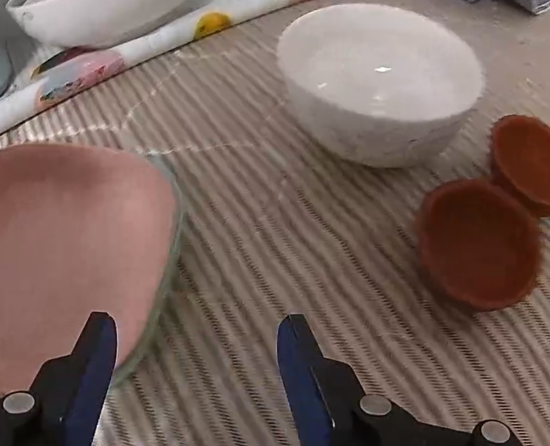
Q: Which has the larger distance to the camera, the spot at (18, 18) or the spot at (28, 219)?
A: spot at (18, 18)
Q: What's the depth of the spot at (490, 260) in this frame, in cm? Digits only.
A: 19.7
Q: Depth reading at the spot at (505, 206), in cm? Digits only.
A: 20.0
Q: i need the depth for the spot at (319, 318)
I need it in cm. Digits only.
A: 20.1
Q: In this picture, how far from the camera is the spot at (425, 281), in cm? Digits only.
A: 21.0
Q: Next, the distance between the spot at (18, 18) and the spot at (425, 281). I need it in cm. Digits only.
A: 36.4
